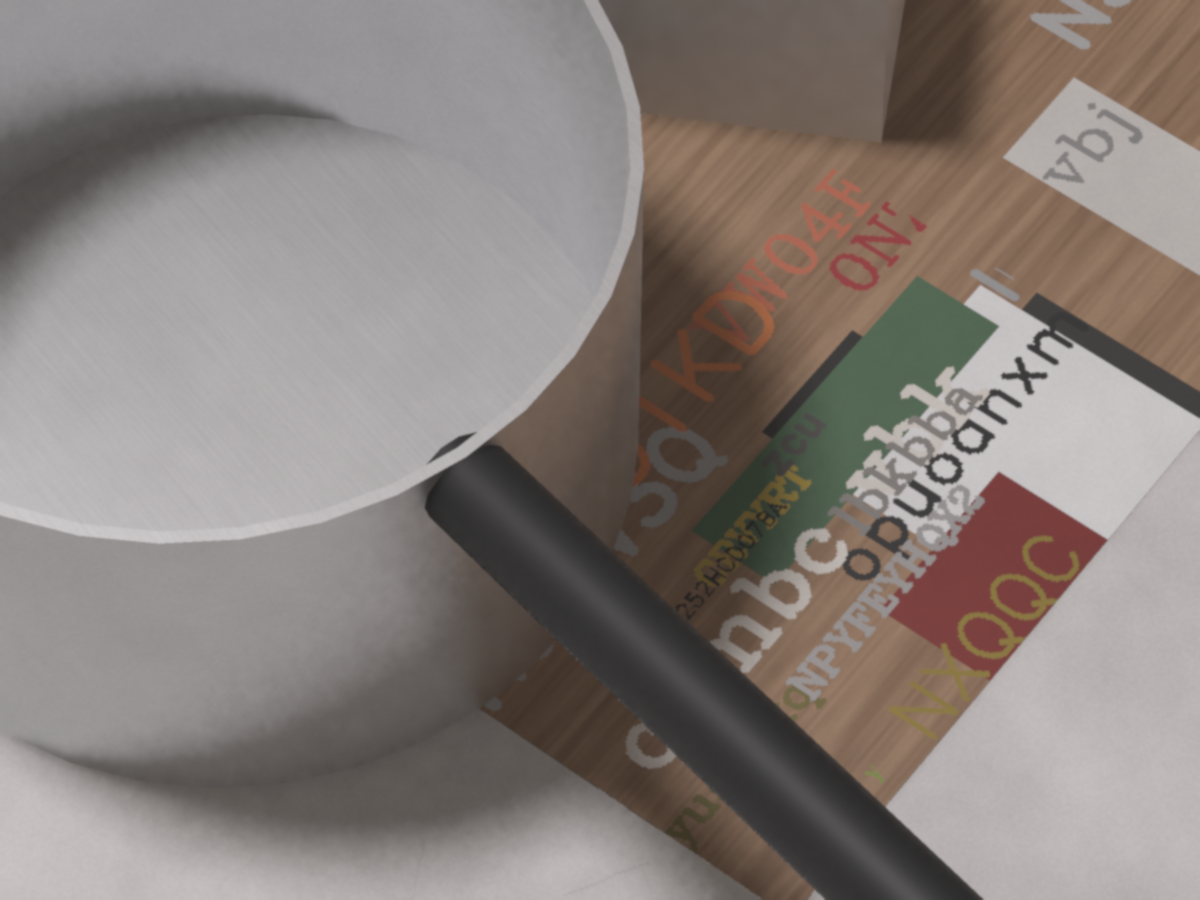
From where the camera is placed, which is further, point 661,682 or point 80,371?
point 80,371

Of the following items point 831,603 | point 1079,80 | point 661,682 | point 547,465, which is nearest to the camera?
point 661,682

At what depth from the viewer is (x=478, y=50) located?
3.919 ft

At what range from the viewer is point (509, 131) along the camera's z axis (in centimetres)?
121.1

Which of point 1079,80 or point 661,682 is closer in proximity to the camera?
point 661,682

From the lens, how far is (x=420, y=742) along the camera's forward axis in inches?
45.55

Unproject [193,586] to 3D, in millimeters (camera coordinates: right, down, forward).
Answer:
(-88, 30, 1070)

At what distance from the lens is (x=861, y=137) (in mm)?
1246

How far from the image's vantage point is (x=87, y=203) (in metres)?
1.237

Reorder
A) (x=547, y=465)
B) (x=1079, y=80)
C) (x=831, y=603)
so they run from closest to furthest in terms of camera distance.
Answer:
(x=547, y=465) < (x=831, y=603) < (x=1079, y=80)

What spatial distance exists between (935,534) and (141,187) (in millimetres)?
220

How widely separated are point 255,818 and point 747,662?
0.122 metres

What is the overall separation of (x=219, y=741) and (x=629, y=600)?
0.142m

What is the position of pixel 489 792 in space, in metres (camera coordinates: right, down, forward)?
(-0.026, 0.080, 1.150)

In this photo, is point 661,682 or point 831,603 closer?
point 661,682

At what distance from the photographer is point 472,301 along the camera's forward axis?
1.218m

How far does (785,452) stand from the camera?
1198mm

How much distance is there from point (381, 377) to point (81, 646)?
0.451 ft

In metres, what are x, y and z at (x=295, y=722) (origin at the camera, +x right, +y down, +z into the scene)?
(-0.070, 0.062, 1.128)

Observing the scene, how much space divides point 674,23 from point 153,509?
176 millimetres

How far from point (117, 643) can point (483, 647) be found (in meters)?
0.091

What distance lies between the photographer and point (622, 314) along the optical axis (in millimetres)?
1106

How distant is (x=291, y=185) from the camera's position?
1238 millimetres
